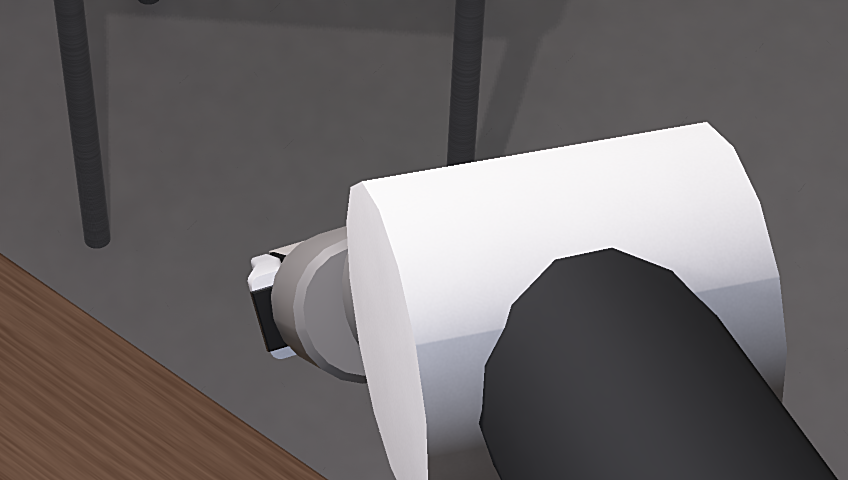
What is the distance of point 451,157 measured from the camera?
2.234 m

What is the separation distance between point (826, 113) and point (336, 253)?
1931mm

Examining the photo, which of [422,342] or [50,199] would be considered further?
[50,199]

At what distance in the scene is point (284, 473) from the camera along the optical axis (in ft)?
3.658

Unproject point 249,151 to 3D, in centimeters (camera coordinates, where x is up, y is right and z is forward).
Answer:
(9.8, -19.2, 246.8)

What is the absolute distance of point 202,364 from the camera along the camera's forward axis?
7.448 ft

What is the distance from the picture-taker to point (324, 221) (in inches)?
94.61

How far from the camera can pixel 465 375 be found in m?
0.511

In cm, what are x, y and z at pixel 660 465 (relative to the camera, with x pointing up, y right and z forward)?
(-4.5, 4.7, 44.6)

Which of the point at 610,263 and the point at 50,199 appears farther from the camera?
the point at 50,199

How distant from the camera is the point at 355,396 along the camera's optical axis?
2.249m

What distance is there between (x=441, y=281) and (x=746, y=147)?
201.7 centimetres

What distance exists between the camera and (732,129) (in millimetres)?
2512

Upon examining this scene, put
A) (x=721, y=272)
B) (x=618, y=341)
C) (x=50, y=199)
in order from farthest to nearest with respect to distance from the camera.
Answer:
(x=50, y=199) > (x=721, y=272) > (x=618, y=341)

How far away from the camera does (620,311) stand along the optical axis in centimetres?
49.5

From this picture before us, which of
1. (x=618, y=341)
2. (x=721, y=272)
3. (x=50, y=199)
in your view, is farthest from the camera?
(x=50, y=199)

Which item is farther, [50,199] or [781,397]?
[50,199]

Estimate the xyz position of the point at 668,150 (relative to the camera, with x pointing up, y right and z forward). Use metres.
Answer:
(0.022, 0.059, 0.541)

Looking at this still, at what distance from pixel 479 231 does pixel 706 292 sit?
55 millimetres

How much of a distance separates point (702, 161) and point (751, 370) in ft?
0.215

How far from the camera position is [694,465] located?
44.2 centimetres

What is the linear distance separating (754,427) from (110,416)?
718 mm

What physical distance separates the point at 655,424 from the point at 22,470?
2.312 feet
